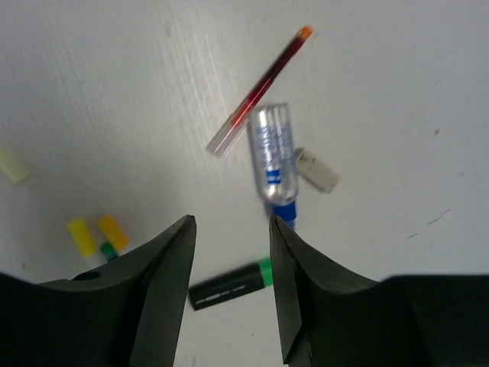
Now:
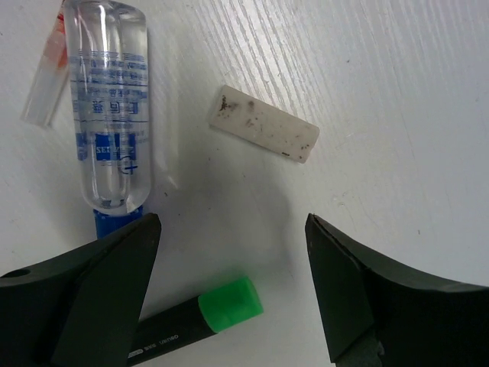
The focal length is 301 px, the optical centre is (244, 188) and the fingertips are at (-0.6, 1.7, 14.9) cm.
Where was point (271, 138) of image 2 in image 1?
[318, 178]
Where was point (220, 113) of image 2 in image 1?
[299, 162]
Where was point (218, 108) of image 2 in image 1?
[298, 159]
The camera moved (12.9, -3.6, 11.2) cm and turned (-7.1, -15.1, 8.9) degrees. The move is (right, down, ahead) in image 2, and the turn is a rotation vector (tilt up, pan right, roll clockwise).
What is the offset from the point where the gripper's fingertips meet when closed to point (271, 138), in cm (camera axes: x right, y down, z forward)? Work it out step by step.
Match in image 1: (318, 178)
Lens distortion: small
With the camera's turn undone = (318, 178) rotated by (7.1, 15.1, -8.9) degrees = (406, 118)
Shift in x = 406 − 271 = 135 px
Pixels from centre = 406 − 244 = 162 px
Depth = (focal length × move right − pixels from centre × move ahead) / shift = (301 × 12.9 − 162 × 11.2) / 135 = (3882.9 − 1814.4) / 135 = 2068.5 / 135 = 15.3 cm
Right of the camera = (x − centre x) × depth / focal length = (271 − 244) × 15.3 / 301 = 1.4 cm
Down from the camera = (y − centre y) × depth / focal length = (138 − 188) × 15.3 / 301 = -2.5 cm
From the fingertips = (right, down, depth) − fingertips = (1.4, -2.5, 15.3) − (-0.6, 1.7, 14.9) = (2.0, -4.2, 0.4) cm
If I closed now, would that point be between the fingertips? no
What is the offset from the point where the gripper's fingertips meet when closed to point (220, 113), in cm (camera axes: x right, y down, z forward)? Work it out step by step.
Match in image 1: (299, 162)
Lens distortion: small
With the camera's turn undone = (299, 162) rotated by (7.1, 15.1, -8.9) degrees = (381, 104)
Shift in x = 381 − 220 = 161 px
Pixels from centre = 381 − 244 = 137 px
Depth = (focal length × move right − pixels from centre × move ahead) / shift = (301 × 12.9 − 137 × 11.2) / 161 = (3882.9 − 1534.4) / 161 = 2348.5 / 161 = 14.6 cm
Right of the camera = (x − centre x) × depth / focal length = (220 − 244) × 14.6 / 301 = -1.2 cm
Down from the camera = (y − centre y) × depth / focal length = (113 − 188) × 14.6 / 301 = -3.6 cm
From the fingertips = (right, down, depth) − fingertips = (-1.2, -3.6, 14.6) − (-0.6, 1.7, 14.9) = (-0.6, -5.3, -0.3) cm
If I closed now, would that point be between the fingertips? no
